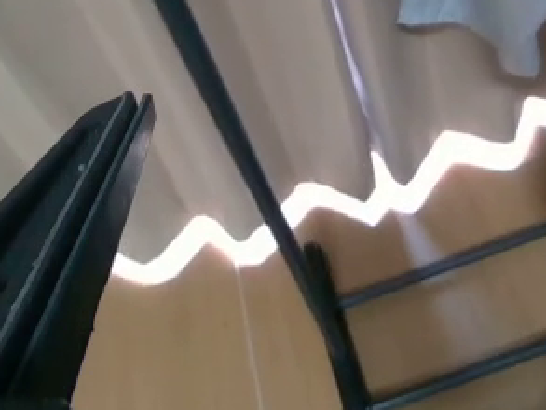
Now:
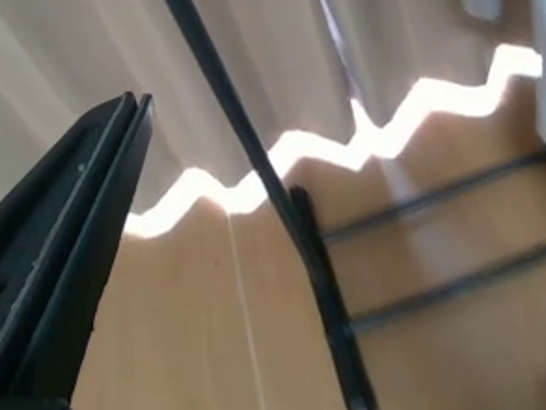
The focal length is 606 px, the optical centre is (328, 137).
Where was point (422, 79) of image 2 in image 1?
[445, 131]
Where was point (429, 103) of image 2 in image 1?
[452, 156]
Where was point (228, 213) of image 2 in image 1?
[236, 264]
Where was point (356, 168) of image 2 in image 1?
[373, 223]
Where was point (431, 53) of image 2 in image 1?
[456, 104]
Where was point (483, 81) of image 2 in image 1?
[512, 135]
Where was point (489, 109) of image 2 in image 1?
[516, 163]
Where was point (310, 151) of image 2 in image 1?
[324, 203]
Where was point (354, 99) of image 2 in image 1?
[375, 152]
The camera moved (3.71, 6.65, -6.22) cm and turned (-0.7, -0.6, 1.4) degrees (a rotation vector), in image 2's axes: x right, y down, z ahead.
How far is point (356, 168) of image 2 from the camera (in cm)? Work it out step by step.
Same point in image 1: (373, 223)
Lens distortion: small
With the camera's turn undone = (373, 223) rotated by (0.7, 0.6, -1.4) degrees = (381, 214)
Disparity in y = 214 − 168 = 46 px
Pixels from centre = 214 − 137 = 77 px
Depth = (focal length × move down − pixels from centre × move ahead) ÷ disparity = (606 × 6.65 − 77 × (-6.22)) ÷ 46 = (4029.9 − (-478.94)) ÷ 46 = 4508.84 ÷ 46 = 98.0 cm
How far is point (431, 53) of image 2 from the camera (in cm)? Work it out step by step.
Same point in image 1: (456, 104)
Lens distortion: small
With the camera's turn undone = (456, 104) rotated by (0.7, 0.6, -1.4) degrees = (462, 93)
Disparity in y = 93 − 53 = 40 px
Pixels from centre = 93 − 137 = -44 px
Depth = (focal length × move down − pixels from centre × move ahead) ÷ disparity = (606 × 6.65 − (-44) × (-6.22)) ÷ 40 = (4029.9 − 273.68) ÷ 40 = 3756.22 ÷ 40 = 93.9 cm
